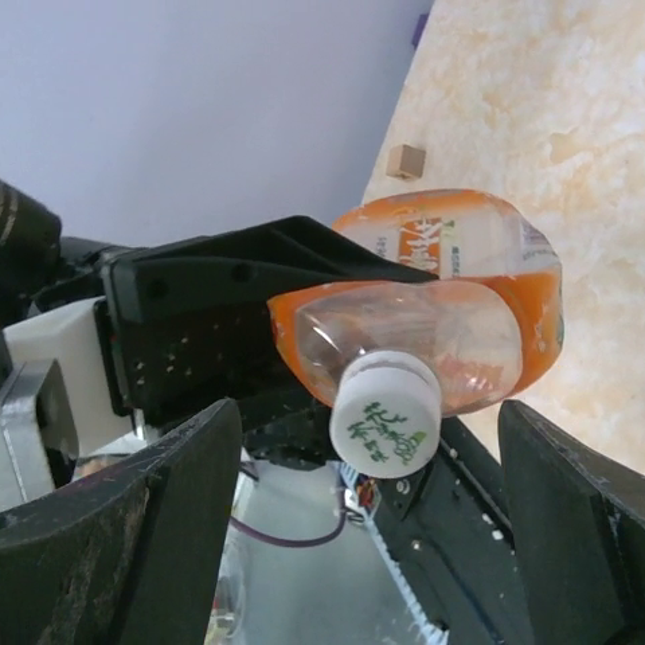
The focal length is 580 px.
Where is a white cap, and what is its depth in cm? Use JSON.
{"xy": [387, 402], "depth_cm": 15.3}
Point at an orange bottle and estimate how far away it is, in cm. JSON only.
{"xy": [407, 355], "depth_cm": 17.2}
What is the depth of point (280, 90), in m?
0.731
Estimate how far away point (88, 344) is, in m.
0.217
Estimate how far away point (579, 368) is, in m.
0.412
